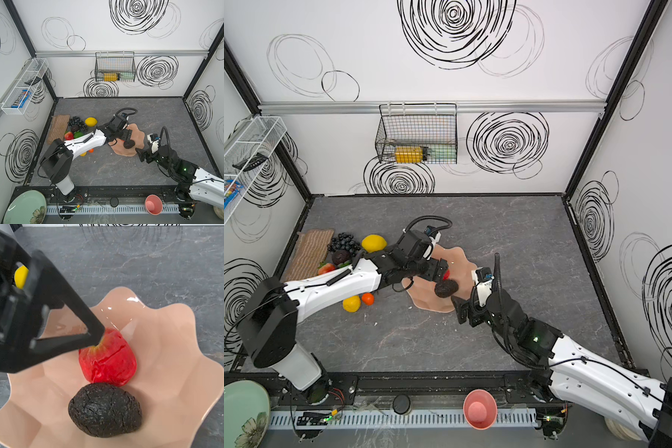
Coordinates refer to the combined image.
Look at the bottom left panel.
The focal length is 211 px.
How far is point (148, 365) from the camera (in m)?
0.282
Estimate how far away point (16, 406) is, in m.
0.254
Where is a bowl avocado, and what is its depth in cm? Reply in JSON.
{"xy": [104, 410], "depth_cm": 21.3}
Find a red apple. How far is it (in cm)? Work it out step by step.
Pixel: (108, 360)
Edges: (86, 378), (129, 346)
Span in pixels = √((129 − 86)² + (378 − 346)²) = 54 px
Actual span ≈ 6.4 cm
Distance = focal length × actual span / span in pixels = 211 × 6.4 / 54 = 25.0 cm
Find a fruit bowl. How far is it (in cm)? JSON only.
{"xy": [176, 357], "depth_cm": 25.4}
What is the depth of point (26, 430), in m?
0.238
